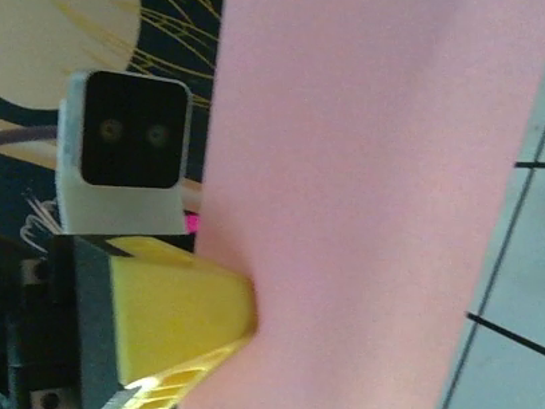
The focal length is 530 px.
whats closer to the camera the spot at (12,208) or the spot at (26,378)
the spot at (26,378)

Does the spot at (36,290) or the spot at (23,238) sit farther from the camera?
the spot at (23,238)

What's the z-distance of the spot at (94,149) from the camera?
19.3 cm

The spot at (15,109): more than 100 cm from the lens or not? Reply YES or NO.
NO

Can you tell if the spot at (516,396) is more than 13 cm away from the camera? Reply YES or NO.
YES

